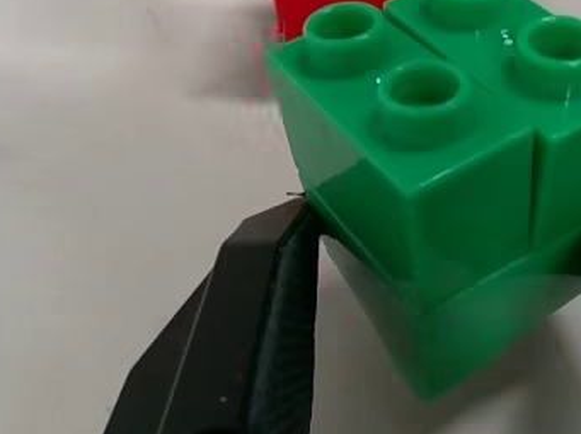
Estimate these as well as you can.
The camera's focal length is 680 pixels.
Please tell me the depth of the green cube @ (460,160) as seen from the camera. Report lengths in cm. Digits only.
6.8
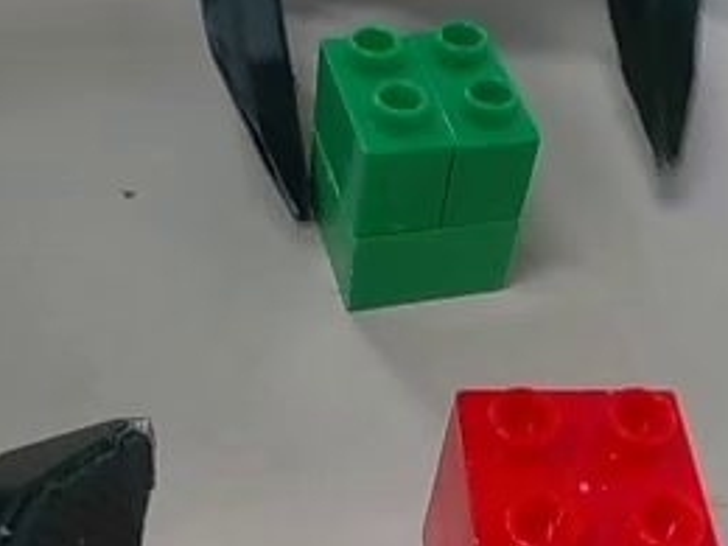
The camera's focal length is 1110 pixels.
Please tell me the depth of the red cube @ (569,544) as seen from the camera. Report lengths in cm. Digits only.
12.7
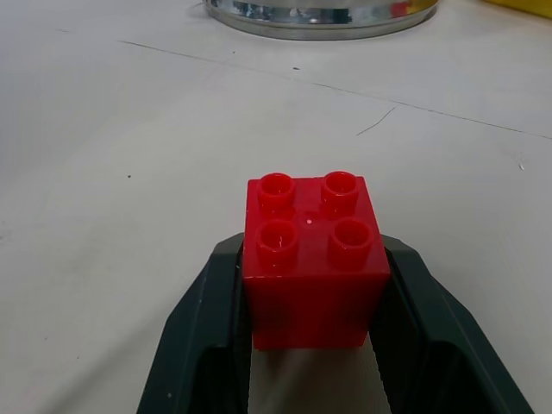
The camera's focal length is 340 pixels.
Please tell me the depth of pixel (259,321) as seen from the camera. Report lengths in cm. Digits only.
8.0
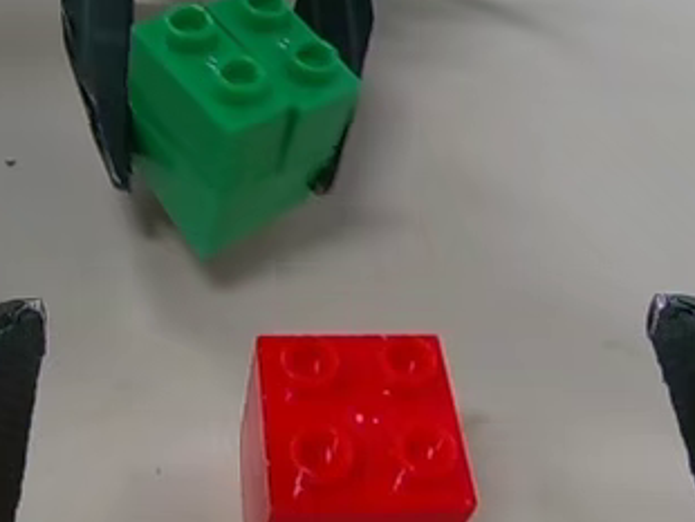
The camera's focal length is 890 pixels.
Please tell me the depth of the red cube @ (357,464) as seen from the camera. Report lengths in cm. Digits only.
13.6
